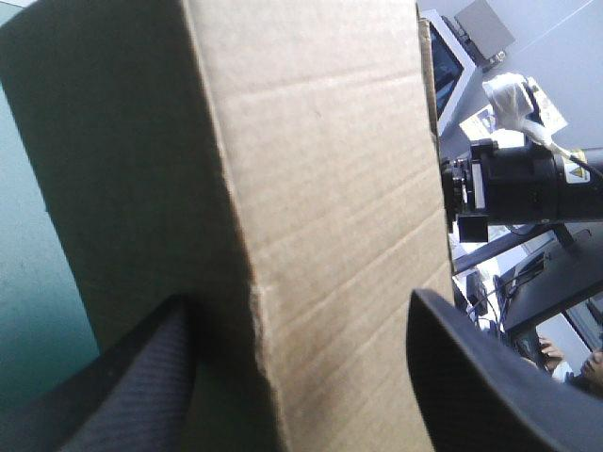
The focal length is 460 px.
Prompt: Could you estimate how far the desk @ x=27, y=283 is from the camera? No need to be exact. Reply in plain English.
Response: The camera is 14 inches from the desk @ x=27, y=283.

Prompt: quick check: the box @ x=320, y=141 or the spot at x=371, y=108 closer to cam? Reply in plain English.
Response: The box @ x=320, y=141 is closest.

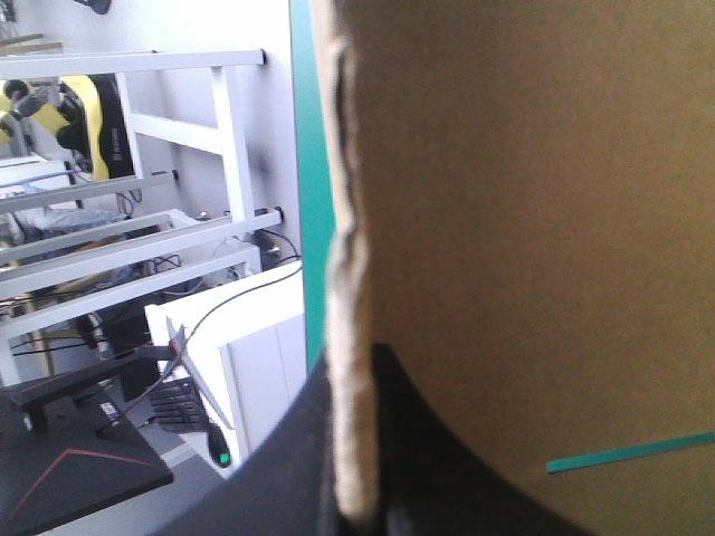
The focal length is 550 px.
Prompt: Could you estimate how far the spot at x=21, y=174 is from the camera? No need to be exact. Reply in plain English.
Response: The camera is 125 inches from the spot at x=21, y=174.

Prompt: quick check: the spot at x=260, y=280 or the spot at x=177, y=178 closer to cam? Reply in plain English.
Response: The spot at x=260, y=280 is closest.

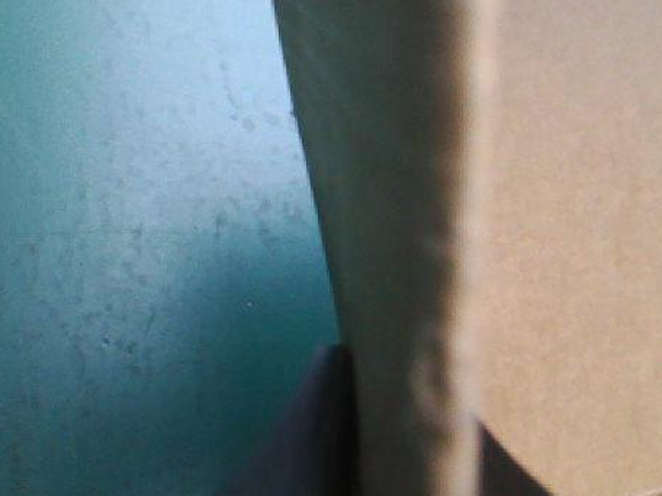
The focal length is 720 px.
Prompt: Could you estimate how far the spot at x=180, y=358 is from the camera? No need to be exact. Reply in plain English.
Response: The camera is 12 inches from the spot at x=180, y=358.

